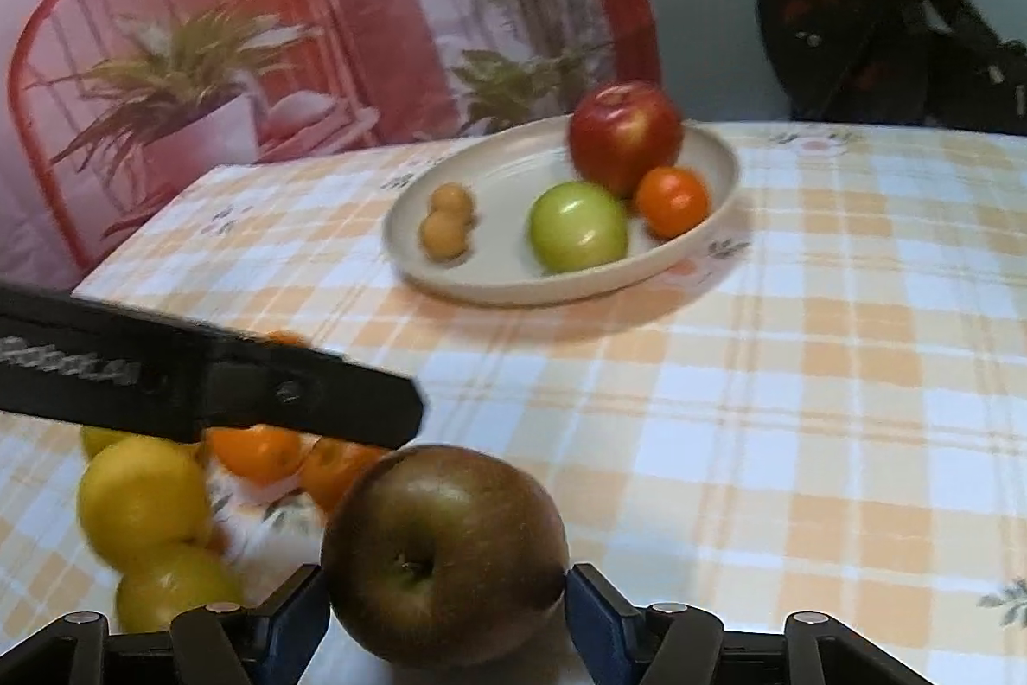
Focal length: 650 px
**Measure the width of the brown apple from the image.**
About 5.2 centimetres.

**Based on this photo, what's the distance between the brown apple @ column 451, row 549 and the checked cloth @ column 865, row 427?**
About 16.1 centimetres.

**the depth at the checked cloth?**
About 19.0 centimetres.

